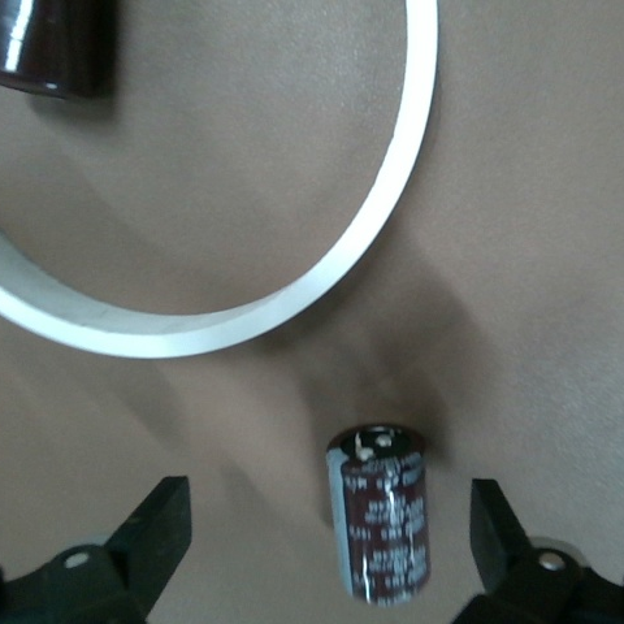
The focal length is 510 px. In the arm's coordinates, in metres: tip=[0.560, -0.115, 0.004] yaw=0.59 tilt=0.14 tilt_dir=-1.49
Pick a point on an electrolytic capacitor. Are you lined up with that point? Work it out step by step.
Electrolytic capacitor: pixel (380, 514)
Spot straight below the gripper: (330, 508)
Gap right in the image ≈ 0.017 m
Gap up in the image ≈ 0.008 m
Image right, in the arm's axes = (cos(yaw), sin(yaw)) = (cos(0.59), sin(0.59)) = (0.831, 0.556)
Image up, in the arm's axes = (-sin(yaw), cos(yaw)) = (-0.556, 0.831)
Move = gap right × image right + gap up × image up = 0.017 × (0.831, 0.556) + 0.008 × (-0.556, 0.831) = (0.010, 0.016) m
Goal = tip + move = (0.560, -0.115) + (0.010, 0.016) = (0.570, -0.099) m
Distance to move = √(0.010² + 0.016²) = 0.019 m
Lined up (within 0.02 m)? 0.019 < 0.02, so yes
